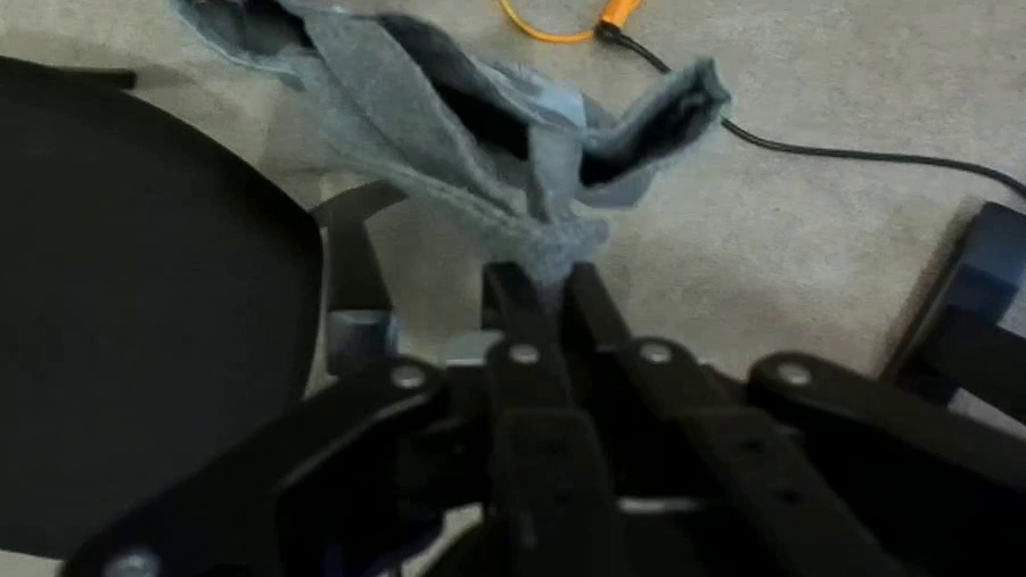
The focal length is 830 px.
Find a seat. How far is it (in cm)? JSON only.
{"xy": [85, 293], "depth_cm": 75.5}
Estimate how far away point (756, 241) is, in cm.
113.2
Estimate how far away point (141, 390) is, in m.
0.77
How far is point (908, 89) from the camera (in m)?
1.08
